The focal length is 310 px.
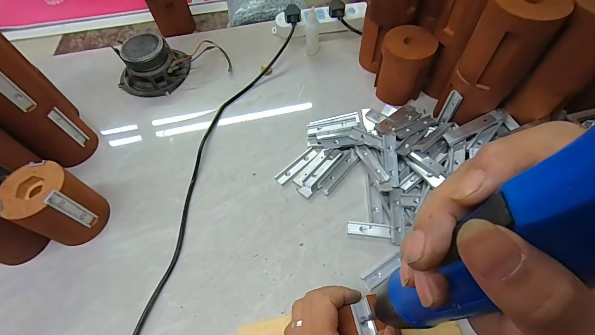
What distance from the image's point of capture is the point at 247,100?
1.831 feet

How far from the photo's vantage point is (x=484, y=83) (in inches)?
16.01

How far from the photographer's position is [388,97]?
525 millimetres

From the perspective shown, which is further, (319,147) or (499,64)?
(319,147)

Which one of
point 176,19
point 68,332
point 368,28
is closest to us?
point 68,332

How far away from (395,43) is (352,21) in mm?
185

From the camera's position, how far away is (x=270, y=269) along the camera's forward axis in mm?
395

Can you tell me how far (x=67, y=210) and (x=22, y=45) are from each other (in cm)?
53.7

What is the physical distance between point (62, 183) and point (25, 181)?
0.156ft

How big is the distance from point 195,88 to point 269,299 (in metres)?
0.41

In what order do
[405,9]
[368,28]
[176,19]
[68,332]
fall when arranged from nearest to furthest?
[68,332] → [405,9] → [368,28] → [176,19]

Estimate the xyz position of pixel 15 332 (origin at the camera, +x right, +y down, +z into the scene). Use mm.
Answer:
(-347, 203, 372)

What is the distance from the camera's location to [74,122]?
0.47m

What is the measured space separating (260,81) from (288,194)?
0.830ft

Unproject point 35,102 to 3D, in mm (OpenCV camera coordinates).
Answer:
(-350, -87, 405)

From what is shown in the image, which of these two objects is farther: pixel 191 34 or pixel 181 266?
pixel 191 34

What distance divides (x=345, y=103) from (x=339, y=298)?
0.35 meters

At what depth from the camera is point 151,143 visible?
0.50m

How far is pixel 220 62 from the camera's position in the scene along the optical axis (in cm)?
61.1

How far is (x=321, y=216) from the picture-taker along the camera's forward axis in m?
0.43

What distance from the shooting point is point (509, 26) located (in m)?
0.34

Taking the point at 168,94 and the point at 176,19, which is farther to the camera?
the point at 176,19

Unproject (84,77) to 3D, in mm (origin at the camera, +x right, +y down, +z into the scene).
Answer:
(-416, -176, 593)
